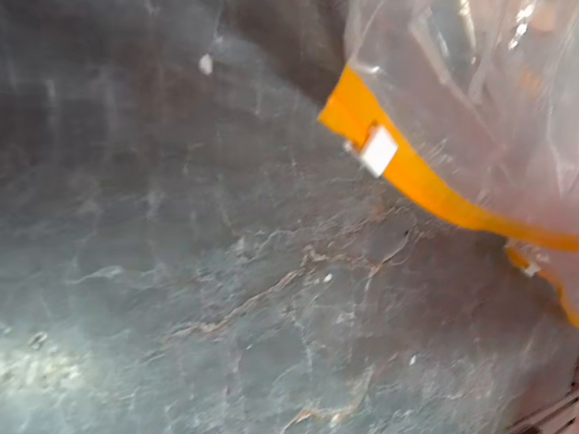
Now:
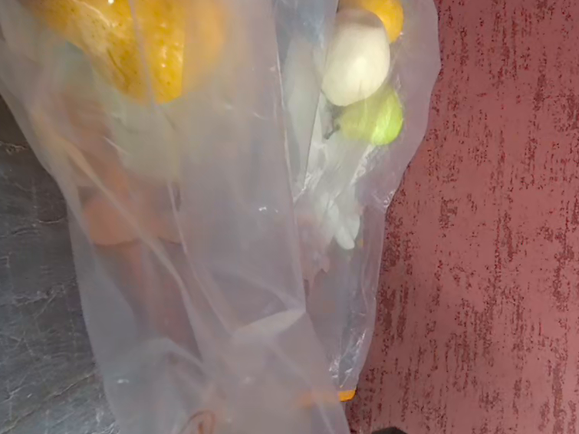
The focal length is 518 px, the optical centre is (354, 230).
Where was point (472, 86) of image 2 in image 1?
out of view
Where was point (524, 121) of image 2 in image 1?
out of view
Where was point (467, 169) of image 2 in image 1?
out of view
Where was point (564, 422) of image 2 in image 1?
out of view
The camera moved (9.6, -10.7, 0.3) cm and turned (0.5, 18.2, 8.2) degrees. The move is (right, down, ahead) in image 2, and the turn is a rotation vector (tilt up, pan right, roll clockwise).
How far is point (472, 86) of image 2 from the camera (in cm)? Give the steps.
Match in image 1: out of view, so can't triangulate
Depth by eye: about 74.7 cm
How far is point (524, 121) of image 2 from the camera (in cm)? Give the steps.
Match in image 1: out of view, so can't triangulate
Depth by eye: about 72.3 cm
